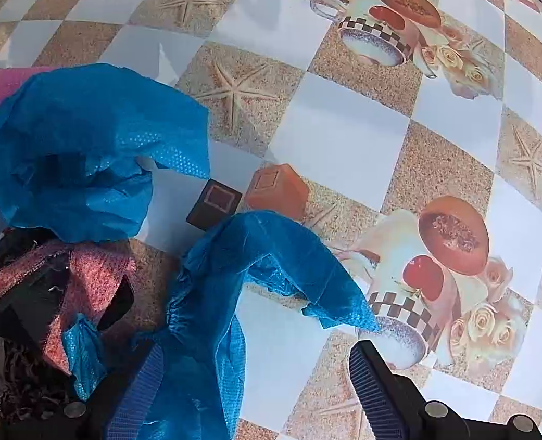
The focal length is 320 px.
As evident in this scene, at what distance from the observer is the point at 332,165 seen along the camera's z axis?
0.165 meters

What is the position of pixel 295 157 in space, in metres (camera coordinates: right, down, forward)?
(0.013, -0.033, 0.165)

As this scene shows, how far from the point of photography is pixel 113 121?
9.3 cm

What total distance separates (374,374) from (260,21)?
20.3cm

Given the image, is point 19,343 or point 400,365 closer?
point 19,343

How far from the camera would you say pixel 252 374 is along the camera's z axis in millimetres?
146

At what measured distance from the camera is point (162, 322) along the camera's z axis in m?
0.149

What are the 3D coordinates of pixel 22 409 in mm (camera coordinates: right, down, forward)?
(-128, 92, 105)

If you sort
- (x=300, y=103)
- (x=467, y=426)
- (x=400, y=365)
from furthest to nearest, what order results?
(x=300, y=103) > (x=400, y=365) > (x=467, y=426)

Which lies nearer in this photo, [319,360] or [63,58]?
[319,360]

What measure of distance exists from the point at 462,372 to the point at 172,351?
0.530 ft

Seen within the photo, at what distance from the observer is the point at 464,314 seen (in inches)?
6.06

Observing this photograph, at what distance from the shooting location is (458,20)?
0.189 metres

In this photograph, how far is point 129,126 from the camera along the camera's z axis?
0.313ft

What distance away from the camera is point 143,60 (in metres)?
0.173

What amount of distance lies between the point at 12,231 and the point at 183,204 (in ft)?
0.286

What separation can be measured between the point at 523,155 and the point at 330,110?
14.5 cm

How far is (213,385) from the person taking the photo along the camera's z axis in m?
0.113

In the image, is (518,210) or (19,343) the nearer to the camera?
(19,343)

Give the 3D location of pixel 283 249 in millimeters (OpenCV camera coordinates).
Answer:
(4, 10, 115)

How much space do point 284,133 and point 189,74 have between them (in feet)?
0.223

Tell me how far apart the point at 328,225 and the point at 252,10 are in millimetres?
150

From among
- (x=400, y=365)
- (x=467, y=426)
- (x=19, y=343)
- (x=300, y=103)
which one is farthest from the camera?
(x=300, y=103)
